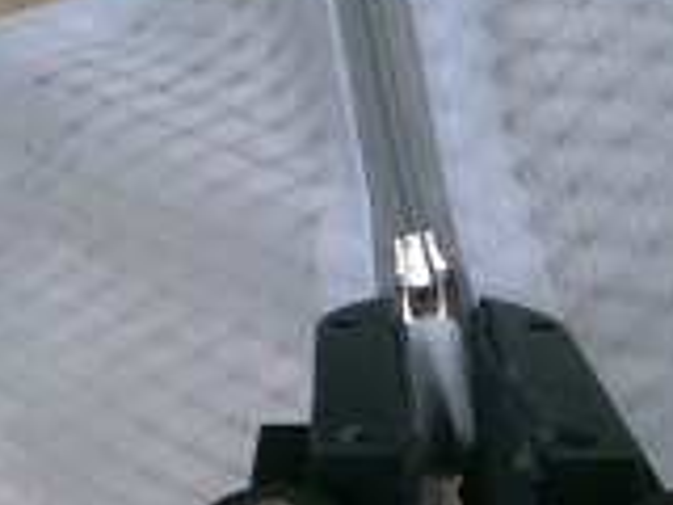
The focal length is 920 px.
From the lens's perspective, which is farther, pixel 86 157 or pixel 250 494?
pixel 86 157

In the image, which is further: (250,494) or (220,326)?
(220,326)

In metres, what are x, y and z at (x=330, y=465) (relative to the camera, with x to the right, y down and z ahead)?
(0.000, 0.017, 0.071)

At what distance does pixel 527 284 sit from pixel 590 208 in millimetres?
14

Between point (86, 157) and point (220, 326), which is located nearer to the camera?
point (220, 326)

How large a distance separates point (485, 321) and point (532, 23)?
0.049 meters

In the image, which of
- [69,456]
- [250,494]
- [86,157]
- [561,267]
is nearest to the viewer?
[250,494]

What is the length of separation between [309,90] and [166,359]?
0.049 m

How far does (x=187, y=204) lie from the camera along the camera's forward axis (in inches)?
6.34

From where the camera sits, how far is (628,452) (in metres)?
0.070

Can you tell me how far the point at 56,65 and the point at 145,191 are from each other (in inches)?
1.40

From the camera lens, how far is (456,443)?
3.55 inches

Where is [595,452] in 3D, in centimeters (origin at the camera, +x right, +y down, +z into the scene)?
(2.0, 1.5, 7.0)

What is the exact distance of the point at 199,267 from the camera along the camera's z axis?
0.155 metres

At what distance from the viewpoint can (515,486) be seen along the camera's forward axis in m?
0.074

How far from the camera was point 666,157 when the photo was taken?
0.122 metres

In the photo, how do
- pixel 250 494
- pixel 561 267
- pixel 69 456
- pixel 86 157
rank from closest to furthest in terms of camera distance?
pixel 250 494
pixel 561 267
pixel 69 456
pixel 86 157

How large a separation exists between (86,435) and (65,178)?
4.9cm

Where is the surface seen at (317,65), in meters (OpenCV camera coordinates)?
(-0.003, -0.029, 0.146)

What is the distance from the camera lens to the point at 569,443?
73 mm

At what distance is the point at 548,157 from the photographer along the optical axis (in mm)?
120

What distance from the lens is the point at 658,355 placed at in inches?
4.50

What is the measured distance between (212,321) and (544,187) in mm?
59
